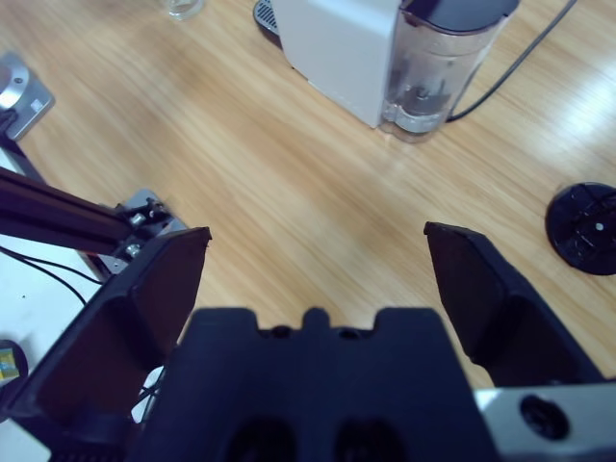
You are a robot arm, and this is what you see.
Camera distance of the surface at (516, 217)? roughly 0.345 meters
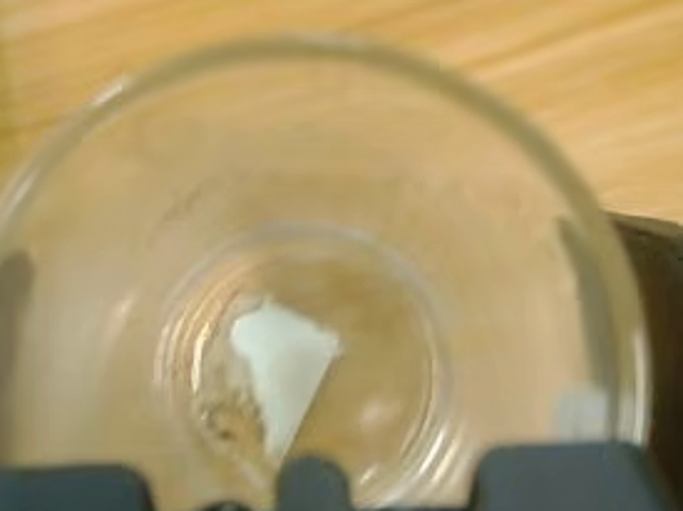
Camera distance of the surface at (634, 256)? roughly 0.105 meters
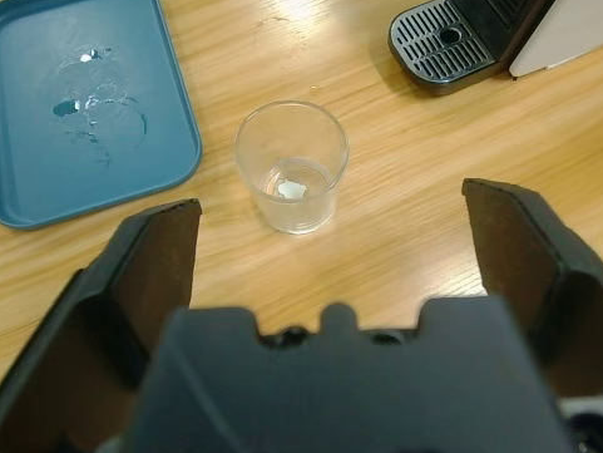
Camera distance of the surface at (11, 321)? roughly 0.290 meters
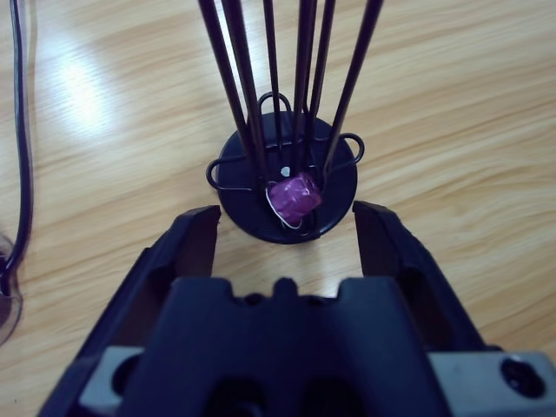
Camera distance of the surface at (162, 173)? roughly 0.210 meters
